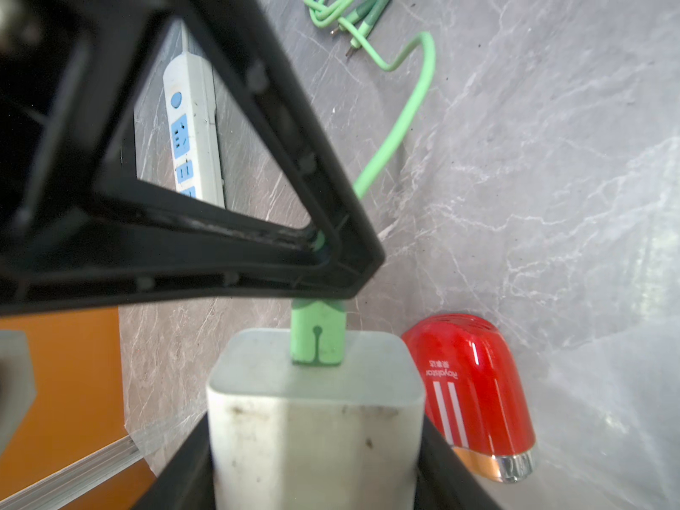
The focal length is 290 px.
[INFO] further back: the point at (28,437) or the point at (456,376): the point at (28,437)
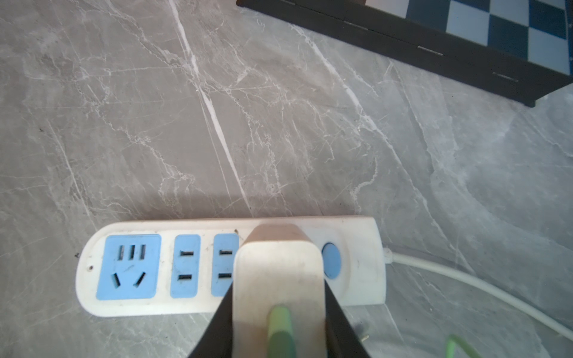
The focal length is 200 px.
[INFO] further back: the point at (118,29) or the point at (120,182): the point at (118,29)
